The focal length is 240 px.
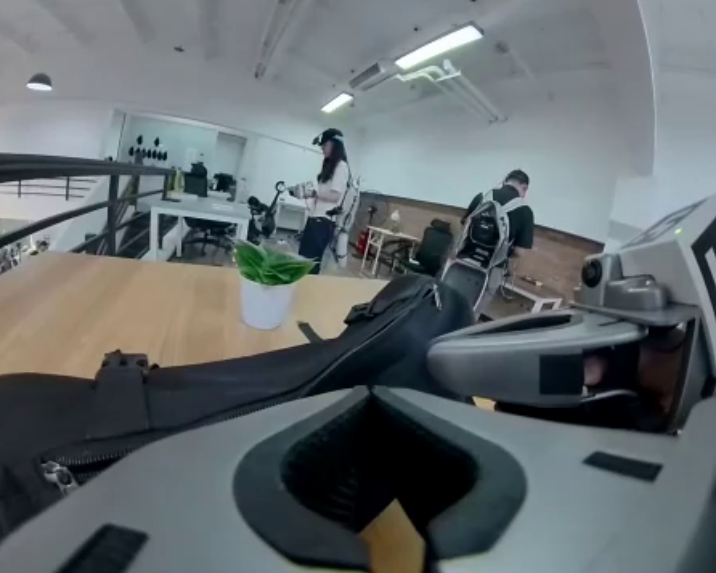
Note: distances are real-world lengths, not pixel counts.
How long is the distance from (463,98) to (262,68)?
391.8 centimetres

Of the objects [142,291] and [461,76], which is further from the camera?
[461,76]

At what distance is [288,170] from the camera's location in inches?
204.82

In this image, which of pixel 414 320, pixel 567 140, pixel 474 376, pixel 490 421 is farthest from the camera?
pixel 567 140

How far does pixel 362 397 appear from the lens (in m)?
0.103

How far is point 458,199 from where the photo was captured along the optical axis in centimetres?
323.9

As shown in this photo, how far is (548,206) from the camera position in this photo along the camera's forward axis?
2222 millimetres

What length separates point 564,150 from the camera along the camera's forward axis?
197.6 cm

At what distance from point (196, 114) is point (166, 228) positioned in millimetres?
3550

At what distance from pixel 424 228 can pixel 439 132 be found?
165.8 cm

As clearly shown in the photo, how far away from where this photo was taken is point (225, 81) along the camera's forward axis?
12.475ft

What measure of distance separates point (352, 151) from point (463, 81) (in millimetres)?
3627

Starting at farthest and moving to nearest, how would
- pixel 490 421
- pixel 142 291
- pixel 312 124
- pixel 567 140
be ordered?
pixel 312 124 > pixel 567 140 > pixel 142 291 > pixel 490 421

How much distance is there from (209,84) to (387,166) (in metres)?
4.245

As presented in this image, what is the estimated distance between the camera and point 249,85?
13.351ft

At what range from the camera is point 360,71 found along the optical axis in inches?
130.24

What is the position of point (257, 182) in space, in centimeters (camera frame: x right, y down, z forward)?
(-233.6, -239.2, 510.6)

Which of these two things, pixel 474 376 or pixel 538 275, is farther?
pixel 538 275

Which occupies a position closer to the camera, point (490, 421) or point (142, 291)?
point (490, 421)

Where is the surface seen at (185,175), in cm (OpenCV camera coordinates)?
(-222.7, -139.1, 256.9)

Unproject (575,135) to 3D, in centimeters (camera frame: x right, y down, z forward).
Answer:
(242.4, -165.8, 183.8)

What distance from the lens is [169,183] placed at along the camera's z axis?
2206mm

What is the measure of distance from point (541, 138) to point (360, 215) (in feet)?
12.138
